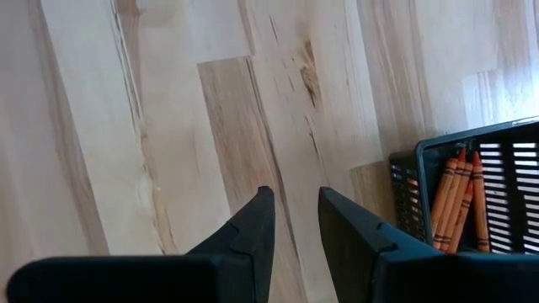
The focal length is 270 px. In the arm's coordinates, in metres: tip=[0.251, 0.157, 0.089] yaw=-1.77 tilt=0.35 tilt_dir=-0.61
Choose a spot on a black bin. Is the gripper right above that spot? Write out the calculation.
Black bin: at (472, 194)
Where the gripper would land: (269, 171)
Gap right in the image ≈ 0.178 m
Gap up in the image ≈ -0.022 m
Image right, in the arm's axes = (cos(yaw), sin(yaw)) = (cos(-1.77), sin(-1.77)) = (-0.198, -0.980)
Image up, in the arm's axes = (-sin(yaw), cos(yaw)) = (0.980, -0.198)
Move = gap right * image right + gap up * image up = 0.178 * (-0.198, -0.980) + (-0.022) * (0.980, -0.198) = (-0.057, -0.170) m
Goal = tip + move = (0.251, 0.157) + (-0.057, -0.170) = (0.194, -0.013) m
Distance to move = sqrt((-0.057)^2 + (-0.170)^2) = 0.179 m
Lined up (within 0.02 m)? 0.179 >= 0.02, so no
